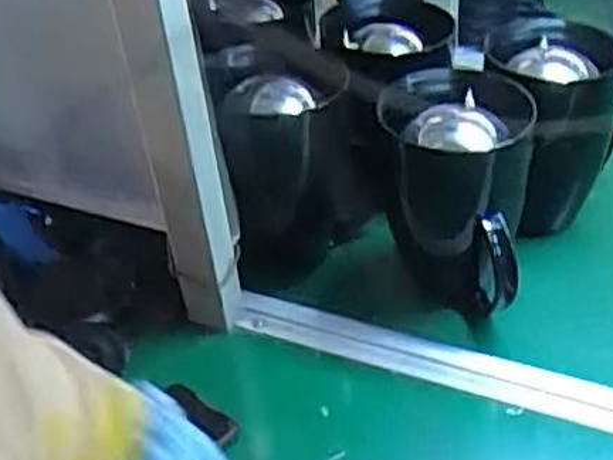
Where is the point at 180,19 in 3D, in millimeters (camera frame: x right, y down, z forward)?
(-82, -145, 630)

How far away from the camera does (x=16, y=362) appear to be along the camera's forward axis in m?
0.308

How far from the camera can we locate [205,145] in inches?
27.13

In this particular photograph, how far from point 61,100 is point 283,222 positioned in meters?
0.216

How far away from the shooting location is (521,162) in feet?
2.187

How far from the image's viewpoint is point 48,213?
0.848 m

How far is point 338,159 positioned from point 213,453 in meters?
0.494

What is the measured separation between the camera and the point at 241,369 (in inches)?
29.27

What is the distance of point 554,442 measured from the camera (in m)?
0.646

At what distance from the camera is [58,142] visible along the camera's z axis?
0.800 metres

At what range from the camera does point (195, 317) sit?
0.788 m

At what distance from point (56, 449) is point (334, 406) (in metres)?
0.391

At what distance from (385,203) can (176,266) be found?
242mm

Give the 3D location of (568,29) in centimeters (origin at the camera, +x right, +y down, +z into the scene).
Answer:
(25.6, -19.6, 81.5)

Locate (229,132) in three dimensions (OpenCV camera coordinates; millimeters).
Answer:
(-59, -78, 732)

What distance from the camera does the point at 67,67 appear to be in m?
0.740

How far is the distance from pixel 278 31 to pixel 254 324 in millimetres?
277
